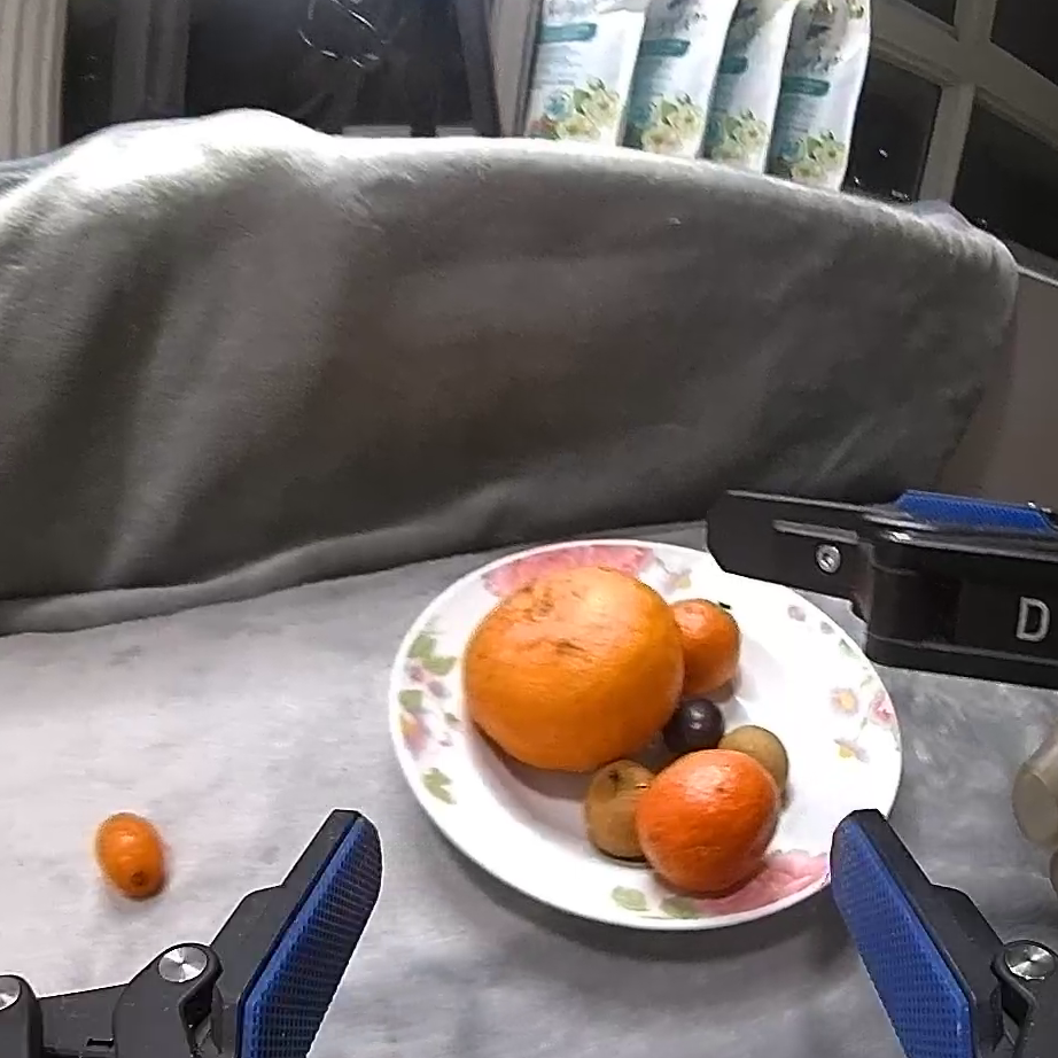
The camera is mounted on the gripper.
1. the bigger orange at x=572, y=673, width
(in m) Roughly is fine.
That'd be about 0.07 metres.
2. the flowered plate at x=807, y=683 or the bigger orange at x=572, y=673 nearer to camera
Closer: the bigger orange
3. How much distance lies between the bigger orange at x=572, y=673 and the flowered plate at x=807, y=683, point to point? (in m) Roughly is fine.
My estimate is 0.11 metres.
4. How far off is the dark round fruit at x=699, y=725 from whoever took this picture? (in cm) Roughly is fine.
About 24 centimetres from the camera.
